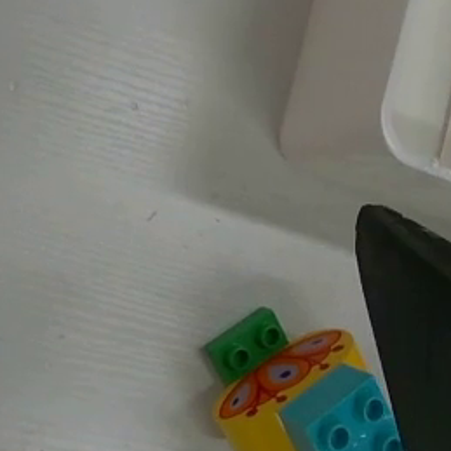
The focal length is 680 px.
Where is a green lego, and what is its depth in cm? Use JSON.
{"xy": [248, 343], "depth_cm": 27.7}
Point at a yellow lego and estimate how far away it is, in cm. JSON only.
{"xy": [248, 413], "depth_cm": 24.5}
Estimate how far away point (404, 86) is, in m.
0.33
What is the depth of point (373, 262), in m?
0.14
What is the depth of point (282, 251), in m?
0.30
